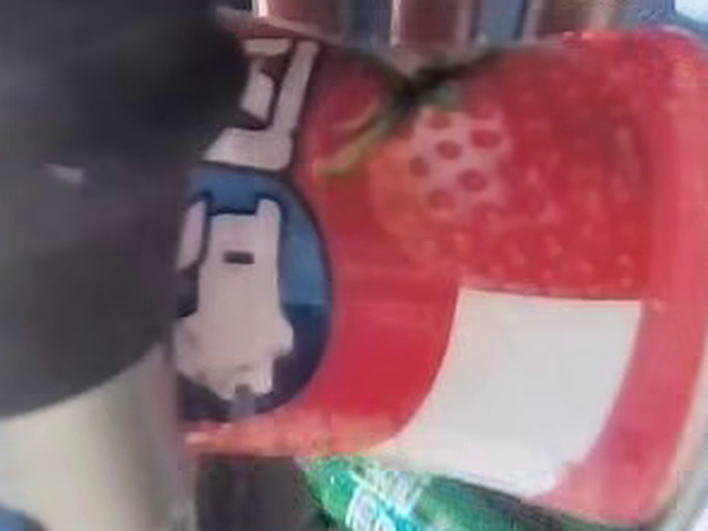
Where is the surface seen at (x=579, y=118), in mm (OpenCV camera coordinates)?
(26, -17, 87)

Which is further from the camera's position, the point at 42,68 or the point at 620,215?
the point at 620,215

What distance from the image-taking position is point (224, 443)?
0.294 feet

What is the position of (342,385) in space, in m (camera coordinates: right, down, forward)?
(-0.002, 0.014, 0.087)

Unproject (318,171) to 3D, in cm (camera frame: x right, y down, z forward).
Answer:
(-0.4, -1.1, 8.6)

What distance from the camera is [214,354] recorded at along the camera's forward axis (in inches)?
3.32

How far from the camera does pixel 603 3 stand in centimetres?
11.8

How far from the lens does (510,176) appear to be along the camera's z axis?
8.6 cm

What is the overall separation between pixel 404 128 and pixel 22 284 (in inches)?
1.90

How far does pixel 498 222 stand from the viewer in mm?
85

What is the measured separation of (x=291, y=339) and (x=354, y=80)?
3.3 cm

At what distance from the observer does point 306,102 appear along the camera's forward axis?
0.089 meters

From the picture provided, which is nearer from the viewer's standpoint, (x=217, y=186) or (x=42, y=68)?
(x=42, y=68)

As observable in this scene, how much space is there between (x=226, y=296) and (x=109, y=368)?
0.020 metres

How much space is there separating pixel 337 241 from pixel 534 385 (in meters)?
0.028

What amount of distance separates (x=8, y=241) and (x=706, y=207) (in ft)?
0.235

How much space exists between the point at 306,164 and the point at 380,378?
2.7cm

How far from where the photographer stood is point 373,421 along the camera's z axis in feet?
0.290

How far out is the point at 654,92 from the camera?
0.282ft

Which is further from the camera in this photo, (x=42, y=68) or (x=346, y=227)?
(x=346, y=227)

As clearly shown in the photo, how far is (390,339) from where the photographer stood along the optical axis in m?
0.086
